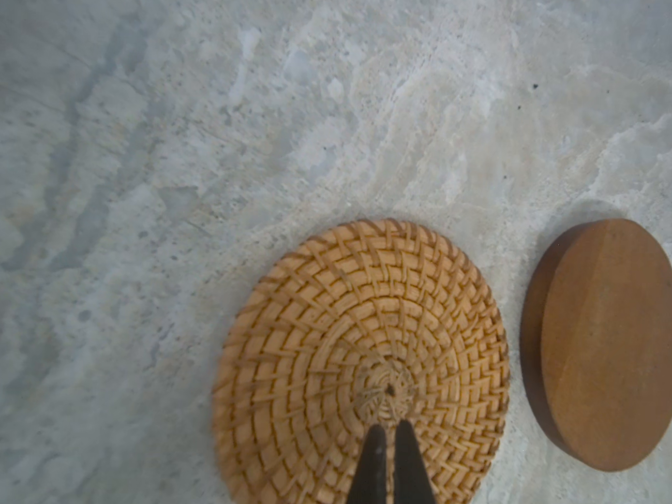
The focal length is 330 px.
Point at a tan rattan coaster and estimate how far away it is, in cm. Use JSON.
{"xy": [368, 333], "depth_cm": 11.0}
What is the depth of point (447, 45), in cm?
13.5
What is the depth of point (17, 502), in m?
0.08
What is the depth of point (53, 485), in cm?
8.0
